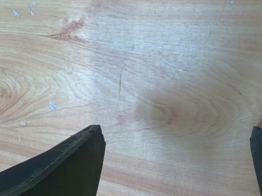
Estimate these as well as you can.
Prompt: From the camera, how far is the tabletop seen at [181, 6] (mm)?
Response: 149 millimetres

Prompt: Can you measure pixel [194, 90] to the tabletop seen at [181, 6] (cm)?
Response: 3.9 centimetres

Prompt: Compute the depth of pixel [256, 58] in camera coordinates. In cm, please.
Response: 13.8 centimetres

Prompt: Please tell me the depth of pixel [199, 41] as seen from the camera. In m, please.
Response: 0.148 metres

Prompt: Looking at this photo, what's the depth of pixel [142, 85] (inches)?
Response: 6.6 inches

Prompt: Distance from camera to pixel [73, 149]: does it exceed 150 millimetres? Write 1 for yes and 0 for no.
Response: 0

